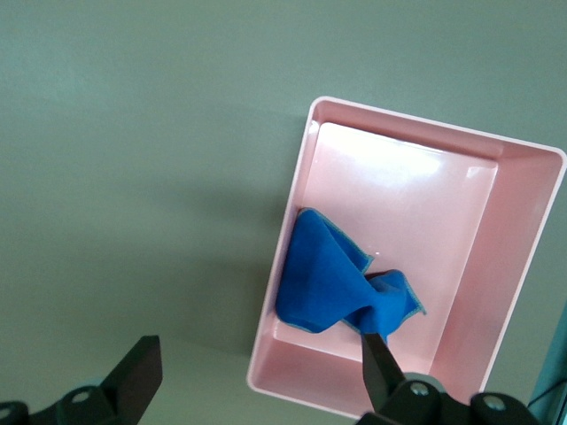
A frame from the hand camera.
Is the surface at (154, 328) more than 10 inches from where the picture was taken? Yes
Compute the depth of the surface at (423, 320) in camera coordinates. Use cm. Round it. 45 centimeters
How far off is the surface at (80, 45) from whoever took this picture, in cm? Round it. 44 centimeters
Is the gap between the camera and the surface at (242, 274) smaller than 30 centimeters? No
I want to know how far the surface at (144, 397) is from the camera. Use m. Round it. 0.13 meters
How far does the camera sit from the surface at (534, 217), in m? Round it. 0.34 meters
